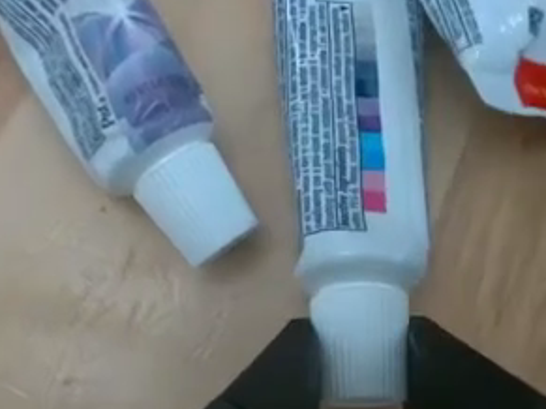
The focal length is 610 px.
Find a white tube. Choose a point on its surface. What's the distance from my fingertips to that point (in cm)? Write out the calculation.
Where the fingertips would meet: pixel (364, 338), depth: about 11.0 cm
White tube: pixel (119, 89), depth: about 11.2 cm
Ahead = object depth - fingertip depth = 11.2 - 11.0 = 0.2 cm
Right of the fingertips: about -4.5 cm
Down from the fingertips: about -4.6 cm
Straight-line distance = sqrt(ahead^2 + right^2 + down^2) = sqrt(0.2^2 + (-4.5)^2 + (-4.6)^2) = 6.4 cm
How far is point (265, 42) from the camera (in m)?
0.136
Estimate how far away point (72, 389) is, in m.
0.116
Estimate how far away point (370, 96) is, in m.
0.121
